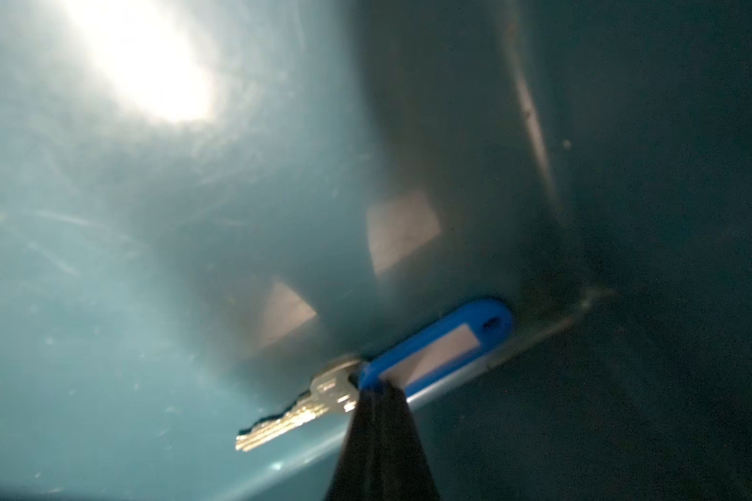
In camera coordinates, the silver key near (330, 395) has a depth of ten centimetres.
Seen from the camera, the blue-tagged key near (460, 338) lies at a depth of nine centimetres.
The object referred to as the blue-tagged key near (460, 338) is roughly four centimetres long.
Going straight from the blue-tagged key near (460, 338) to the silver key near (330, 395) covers four centimetres.
